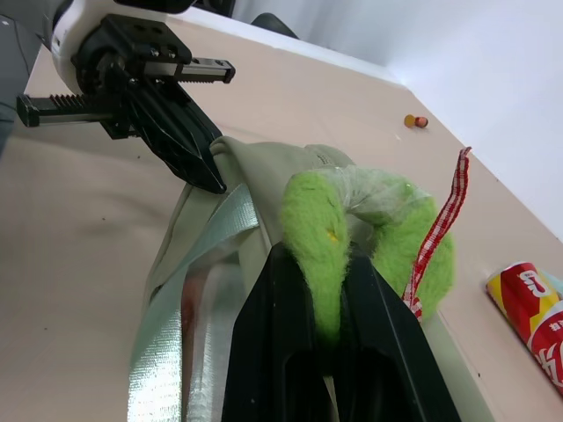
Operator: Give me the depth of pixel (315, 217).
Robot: 3.0 inches
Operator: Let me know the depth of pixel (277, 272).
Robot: 2.8 inches
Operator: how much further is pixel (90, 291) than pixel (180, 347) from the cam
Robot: 4.5 inches
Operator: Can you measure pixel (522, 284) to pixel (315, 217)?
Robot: 15.0 inches
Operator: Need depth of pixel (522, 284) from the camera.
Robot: 14.1 inches
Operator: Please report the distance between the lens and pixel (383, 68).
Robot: 36.2 inches
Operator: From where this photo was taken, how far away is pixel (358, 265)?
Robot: 3.0 inches
